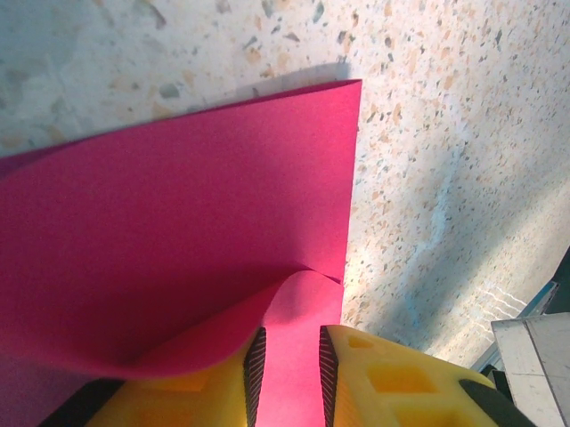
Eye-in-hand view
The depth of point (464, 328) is 9.9in.
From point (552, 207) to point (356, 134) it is 10.9in.
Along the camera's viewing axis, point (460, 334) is 9.8in out.
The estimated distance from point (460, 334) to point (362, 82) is 9.2in.
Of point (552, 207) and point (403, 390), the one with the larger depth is point (552, 207).
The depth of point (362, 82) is 3.1in.
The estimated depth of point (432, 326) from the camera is 7.7in.
